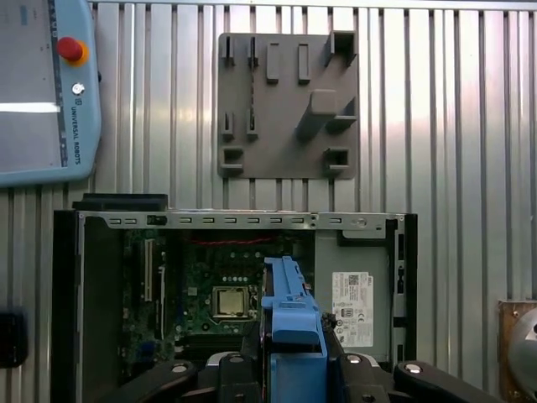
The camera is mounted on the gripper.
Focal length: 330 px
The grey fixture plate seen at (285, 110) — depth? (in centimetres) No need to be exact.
49 centimetres
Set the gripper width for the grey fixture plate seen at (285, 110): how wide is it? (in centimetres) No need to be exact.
20 centimetres
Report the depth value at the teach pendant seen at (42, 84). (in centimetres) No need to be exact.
46 centimetres
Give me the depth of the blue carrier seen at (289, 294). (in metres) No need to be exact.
0.17 metres
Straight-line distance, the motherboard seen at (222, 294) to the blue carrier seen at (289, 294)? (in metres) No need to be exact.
0.32 metres
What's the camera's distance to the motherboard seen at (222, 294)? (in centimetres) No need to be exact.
47 centimetres
